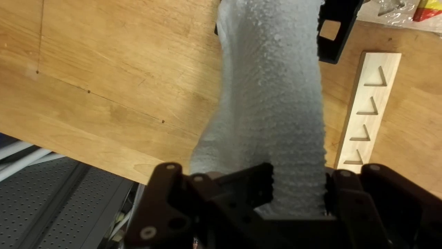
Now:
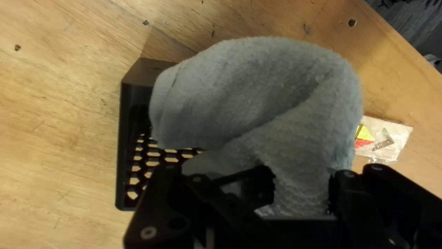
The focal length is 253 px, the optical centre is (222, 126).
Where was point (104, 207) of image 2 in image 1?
[206, 84]
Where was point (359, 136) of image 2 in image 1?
[427, 5]
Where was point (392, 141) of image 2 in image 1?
out of view
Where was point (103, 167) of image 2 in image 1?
[206, 51]
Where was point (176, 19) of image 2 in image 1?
out of view
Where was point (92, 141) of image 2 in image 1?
[198, 30]
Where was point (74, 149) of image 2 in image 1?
[187, 36]
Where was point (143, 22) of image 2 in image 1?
out of view
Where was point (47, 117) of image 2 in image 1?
[171, 12]
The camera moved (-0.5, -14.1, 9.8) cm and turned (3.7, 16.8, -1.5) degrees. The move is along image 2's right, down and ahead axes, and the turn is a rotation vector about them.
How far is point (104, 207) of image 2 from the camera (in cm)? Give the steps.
In image 1: (206, 84)
Lens distortion: small
Corrected for the turn = (206, 84) rotated by (-3.7, -16.8, 1.5) degrees = (129, 97)
Disparity in y = 97 - 207 = -110 px
Pixels from centre = 97 - 126 = -29 px
Depth = (focal length × move down - pixels from centre × move ahead) / disparity = (253 × (-14.1) - (-29) × 9.8) / (-110) = (-3567.3 - (-284.2)) / (-110) = -3283.1 / (-110) = 29.8 cm
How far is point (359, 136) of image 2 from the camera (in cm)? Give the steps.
In image 1: (427, 5)
Lens distortion: small
Corrected for the turn = (427, 5) rotated by (-3.7, -16.8, 1.5) degrees = (324, 45)
Disparity in y = 45 - 136 = -91 px
Pixels from centre = 45 - 126 = -81 px
Depth = (focal length × move down - pixels from centre × move ahead) / disparity = (253 × (-14.1) - (-81) × 9.8) / (-91) = (-3567.3 - (-793.8)) / (-91) = -2773.5 / (-91) = 30.5 cm
